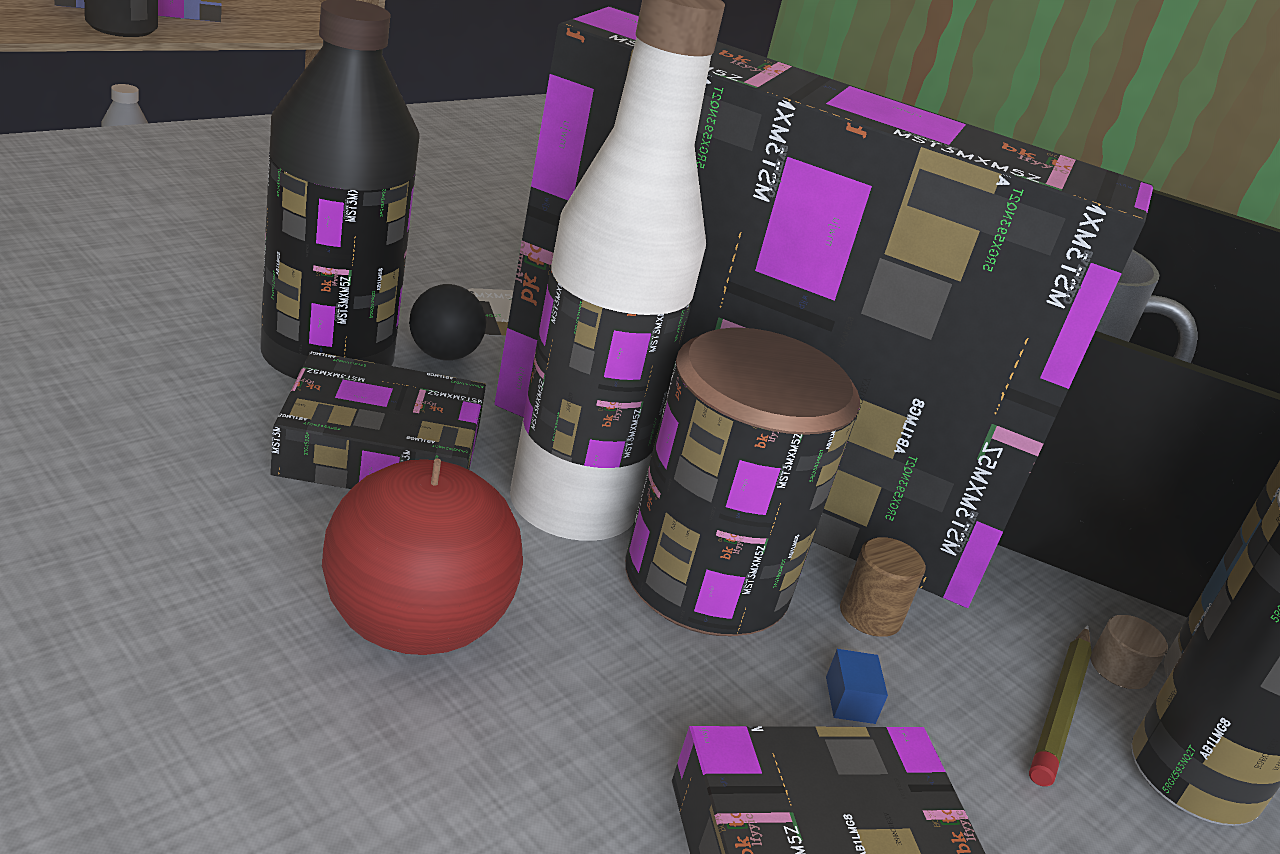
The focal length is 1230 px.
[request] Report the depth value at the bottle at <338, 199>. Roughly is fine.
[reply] 56cm
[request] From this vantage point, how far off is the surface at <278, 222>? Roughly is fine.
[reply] 57cm
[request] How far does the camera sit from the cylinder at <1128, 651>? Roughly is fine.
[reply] 53cm
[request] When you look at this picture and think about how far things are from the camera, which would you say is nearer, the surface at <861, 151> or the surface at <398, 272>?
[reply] the surface at <861, 151>
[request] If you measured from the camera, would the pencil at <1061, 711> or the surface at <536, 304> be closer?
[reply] the pencil at <1061, 711>
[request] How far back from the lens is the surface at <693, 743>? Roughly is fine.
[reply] 42cm
